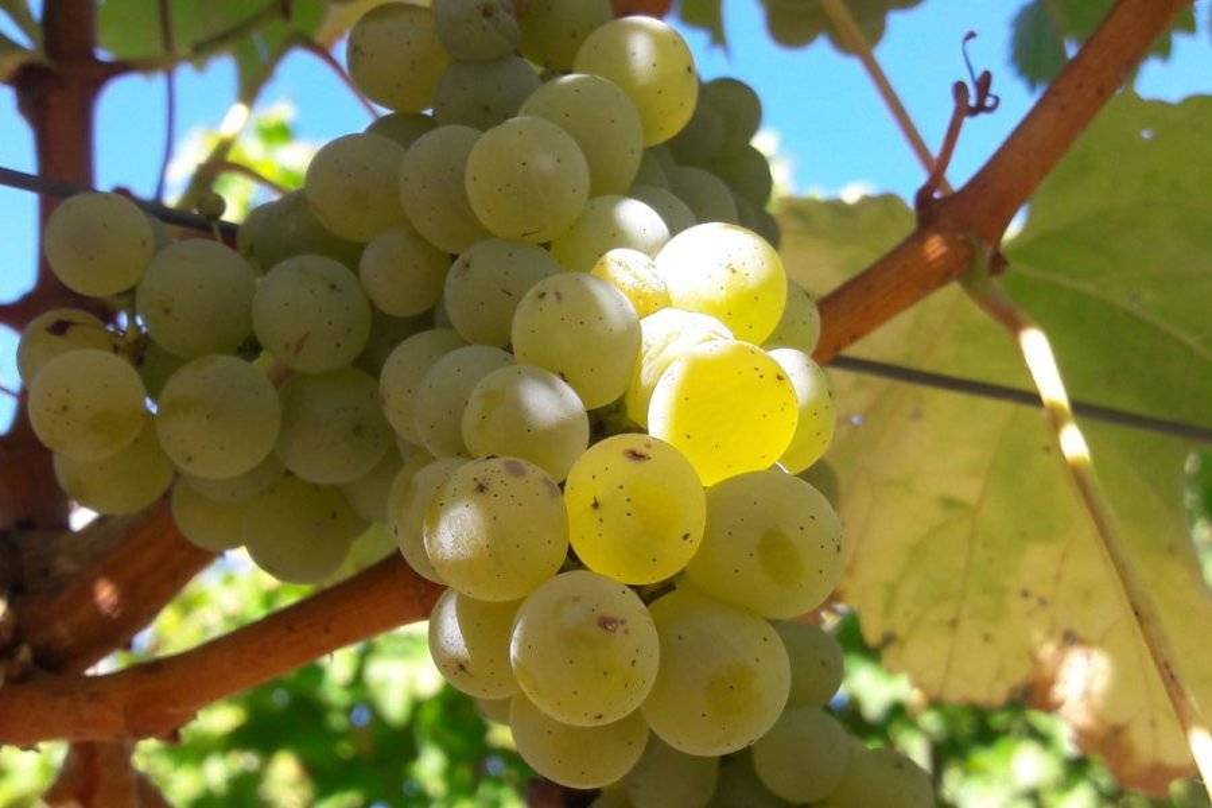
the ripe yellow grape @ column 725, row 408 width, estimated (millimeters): 15
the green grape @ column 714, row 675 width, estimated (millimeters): 16
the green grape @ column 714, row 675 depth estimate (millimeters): 198
